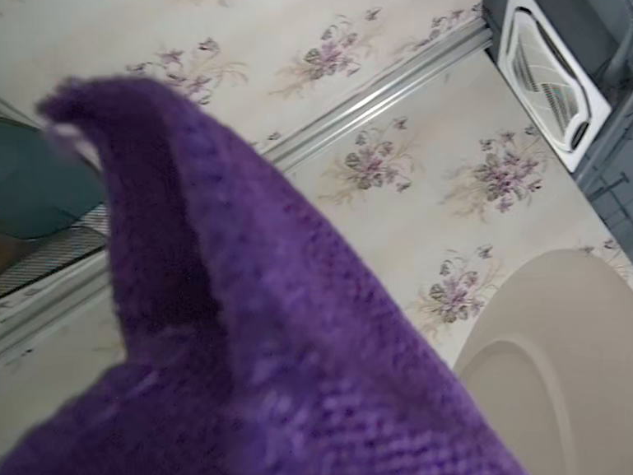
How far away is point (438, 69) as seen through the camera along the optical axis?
88.5cm

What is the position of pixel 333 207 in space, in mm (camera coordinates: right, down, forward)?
(35, -42, 893)

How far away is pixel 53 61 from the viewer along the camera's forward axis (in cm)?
59.6

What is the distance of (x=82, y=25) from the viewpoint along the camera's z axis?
57.8cm

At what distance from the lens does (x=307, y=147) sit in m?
0.90

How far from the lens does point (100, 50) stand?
0.61 metres

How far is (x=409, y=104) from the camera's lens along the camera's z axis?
35.42 inches

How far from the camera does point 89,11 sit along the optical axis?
0.57 meters

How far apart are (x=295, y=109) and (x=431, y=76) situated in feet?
0.75

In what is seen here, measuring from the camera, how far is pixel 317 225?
87 mm

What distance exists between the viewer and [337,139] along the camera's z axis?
2.990ft

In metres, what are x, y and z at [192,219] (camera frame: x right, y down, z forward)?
(-0.015, -0.002, 0.081)

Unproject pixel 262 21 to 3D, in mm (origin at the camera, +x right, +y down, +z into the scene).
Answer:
(-52, -229, 677)

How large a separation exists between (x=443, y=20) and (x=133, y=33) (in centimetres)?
44.6
